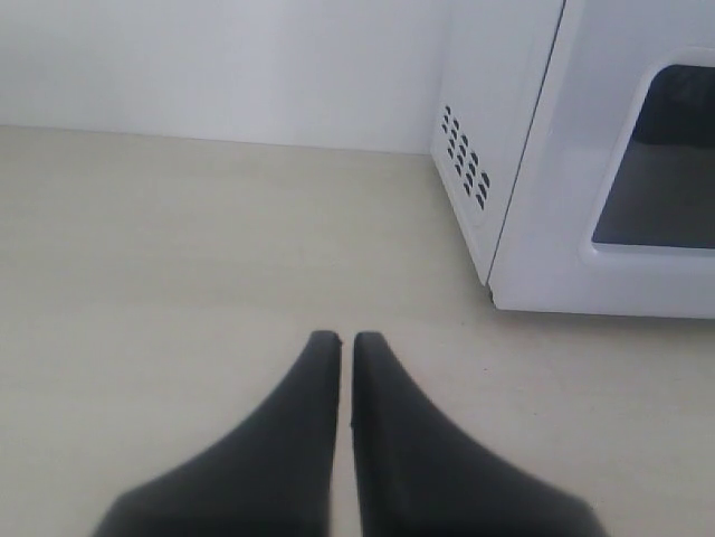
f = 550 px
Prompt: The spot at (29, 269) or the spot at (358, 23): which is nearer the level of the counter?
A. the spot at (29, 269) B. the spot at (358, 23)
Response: A

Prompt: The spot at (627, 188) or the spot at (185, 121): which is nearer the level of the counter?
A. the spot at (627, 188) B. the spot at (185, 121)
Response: B

